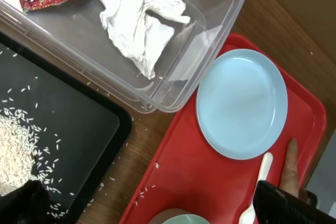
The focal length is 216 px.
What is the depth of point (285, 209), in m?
0.07
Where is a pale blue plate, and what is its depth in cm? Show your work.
Pixel: (242, 103)
Opposite edges: (214, 148), (271, 61)
Size in the image = √((271 − 214)² + (148 − 61)²) = 104 px
True size ≈ 18.0 cm
Distance = focal length × true size / size in the image = 216 × 18.0 / 104 = 37.4 cm
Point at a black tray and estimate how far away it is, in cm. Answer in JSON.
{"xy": [71, 108], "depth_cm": 29.7}
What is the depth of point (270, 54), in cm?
39.8
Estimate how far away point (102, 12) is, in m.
0.28
